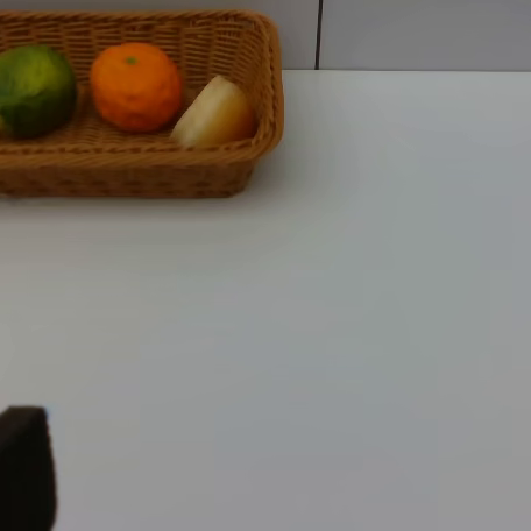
From the camera's angle, does the orange located at (137, 83) head right if it's pushed away from the green fruit located at (26, 89)? -> yes
Where would you grab the tan basket located at (87, 158), its right or left side, to pull it in toward the middle of the image? -> right
If this photo were rotated a full 360 degrees, would the green fruit located at (26, 89) end up to the left or right of the orange located at (137, 83)? -> left
